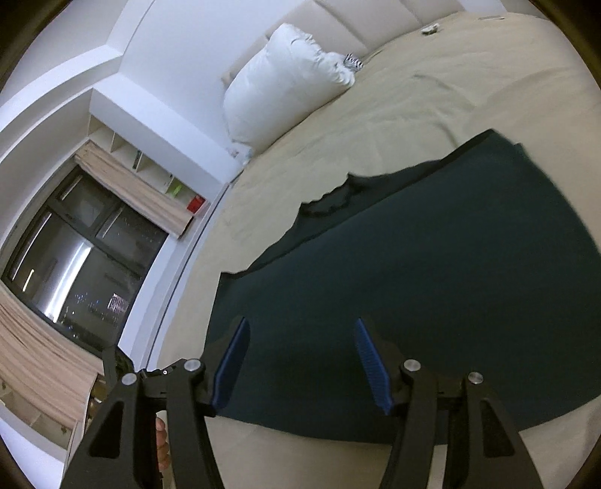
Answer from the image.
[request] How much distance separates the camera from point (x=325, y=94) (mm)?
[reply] It's 806 millimeters away.
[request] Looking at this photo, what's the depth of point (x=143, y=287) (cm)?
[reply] That's 194 centimeters.
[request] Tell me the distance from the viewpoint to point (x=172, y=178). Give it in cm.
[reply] Its depth is about 200 centimeters.
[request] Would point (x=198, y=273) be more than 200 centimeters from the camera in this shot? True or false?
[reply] False
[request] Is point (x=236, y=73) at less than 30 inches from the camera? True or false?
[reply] False
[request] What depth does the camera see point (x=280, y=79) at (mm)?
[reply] The camera is 771 millimeters from point (x=280, y=79).
